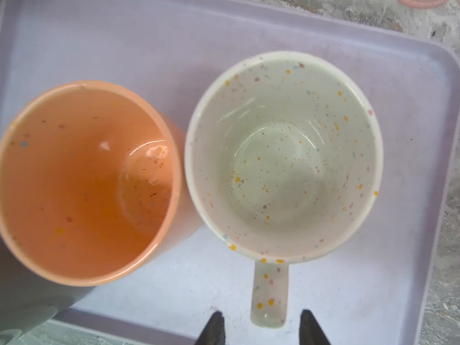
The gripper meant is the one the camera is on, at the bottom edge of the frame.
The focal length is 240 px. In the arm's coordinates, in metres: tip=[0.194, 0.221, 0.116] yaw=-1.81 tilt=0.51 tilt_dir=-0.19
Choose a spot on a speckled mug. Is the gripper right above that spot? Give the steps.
Speckled mug: at (282, 158)
Going straight down, the gripper lands at: (261, 306)
Offset right in the picture ≈ 0.015 m
Offset up in the picture ≈ 0.080 m
Picture right, in the arm's axes = (cos(yaw), sin(yaw)) = (cos(-1.81), sin(-1.81)) = (-0.237, -0.972)
Picture up, in the arm's axes = (-sin(yaw), cos(yaw)) = (0.972, -0.237)
Move = offset right × picture right + offset up × picture up = 0.015 × (-0.237, -0.972) + 0.080 × (0.972, -0.237) = (0.074, -0.034) m
Goal = tip + move = (0.194, 0.221) + (0.074, -0.034) = (0.268, 0.187) m
Distance to move = √(0.074² + (-0.034)²) = 0.081 m
Lined up (within 0.02 m)? 0.081 ≥ 0.02, so no
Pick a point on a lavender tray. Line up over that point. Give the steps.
Lavender tray: at (138, 37)
Going straight down, the gripper lands at: (261, 306)
Offset right in the picture ≈ -0.109 m
Offset up in the picture ≈ 0.176 m
Picture right, in the arm's axes = (cos(yaw), sin(yaw)) = (cos(-1.81), sin(-1.81)) = (-0.237, -0.972)
Picture up, in the arm's axes = (-sin(yaw), cos(yaw)) = (0.972, -0.237)
Move = offset right × picture right + offset up × picture up = -0.109 × (-0.237, -0.972) + 0.176 × (0.972, -0.237) = (0.197, 0.064) m
Goal = tip + move = (0.194, 0.221) + (0.197, 0.064) = (0.391, 0.285) m
Distance to move = √(0.197² + 0.064²) = 0.207 m
Lined up already (within 0.02 m)? 0.207 ≥ 0.02, so no
